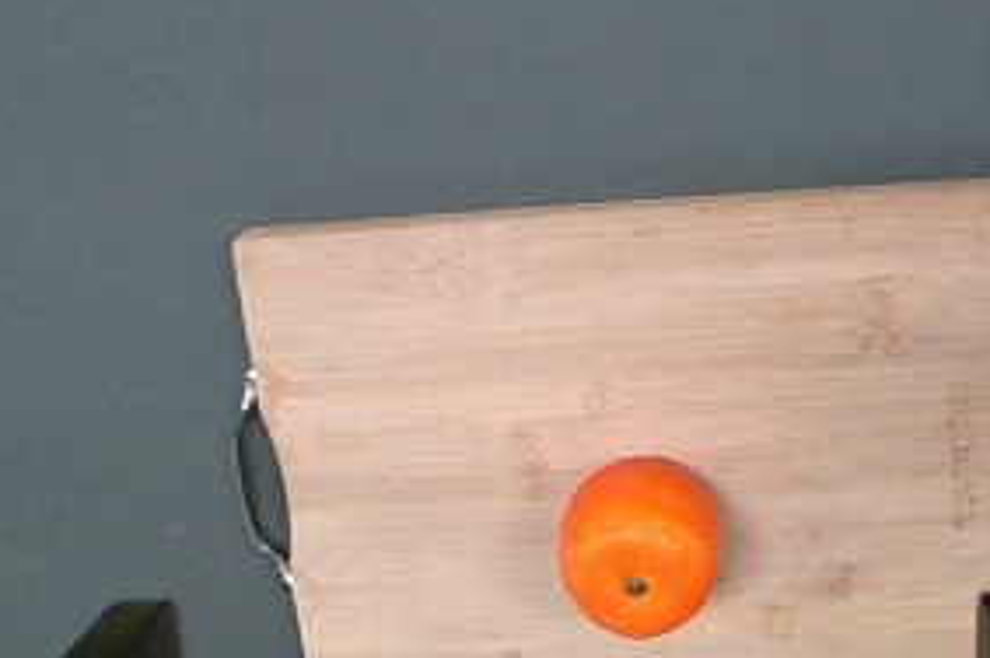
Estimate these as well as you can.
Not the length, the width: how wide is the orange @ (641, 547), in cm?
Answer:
around 6.7 cm
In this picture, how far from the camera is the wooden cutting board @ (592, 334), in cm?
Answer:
around 57.8 cm
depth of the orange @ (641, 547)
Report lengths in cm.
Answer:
around 54.0 cm
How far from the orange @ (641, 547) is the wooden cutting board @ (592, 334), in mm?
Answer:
around 92 mm
